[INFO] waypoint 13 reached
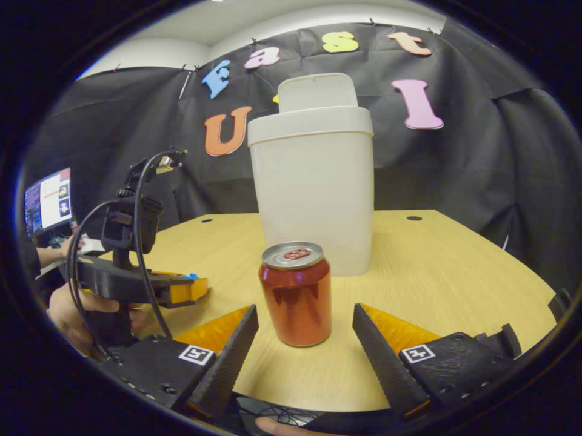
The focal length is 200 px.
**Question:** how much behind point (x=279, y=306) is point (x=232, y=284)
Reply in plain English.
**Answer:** Around 15.5 cm deeper.

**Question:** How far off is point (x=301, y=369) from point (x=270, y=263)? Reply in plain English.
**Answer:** 12.1 cm or so.

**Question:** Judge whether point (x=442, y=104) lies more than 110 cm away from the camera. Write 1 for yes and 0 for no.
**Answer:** 0

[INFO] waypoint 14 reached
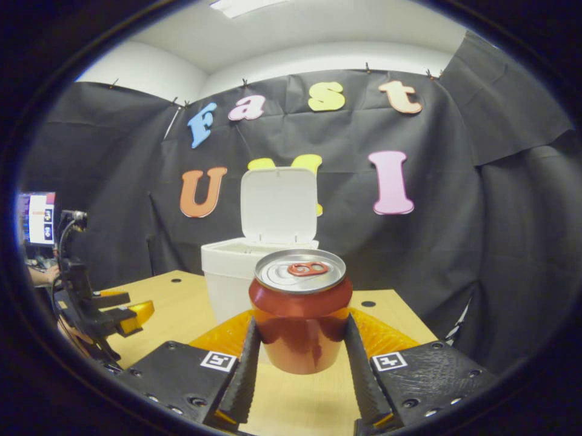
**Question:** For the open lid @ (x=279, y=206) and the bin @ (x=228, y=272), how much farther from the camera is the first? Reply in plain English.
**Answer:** 18.3 cm behind.

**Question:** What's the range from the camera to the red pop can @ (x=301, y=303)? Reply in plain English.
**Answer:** I'd estimate 8.9 cm.

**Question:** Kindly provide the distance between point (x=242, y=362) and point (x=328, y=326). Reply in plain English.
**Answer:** I'd say 5.2 cm.

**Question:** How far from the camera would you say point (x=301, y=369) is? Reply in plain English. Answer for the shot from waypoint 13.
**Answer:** Somewhere near 12.6 cm.

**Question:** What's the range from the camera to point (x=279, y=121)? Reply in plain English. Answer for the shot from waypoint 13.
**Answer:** Roughly 25.4 cm from the viewpoint.

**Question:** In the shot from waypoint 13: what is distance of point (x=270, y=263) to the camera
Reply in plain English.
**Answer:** The camera is 15.0 cm from point (x=270, y=263).

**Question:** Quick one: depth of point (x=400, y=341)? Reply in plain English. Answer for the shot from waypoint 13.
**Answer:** It's about 7.5 cm away.

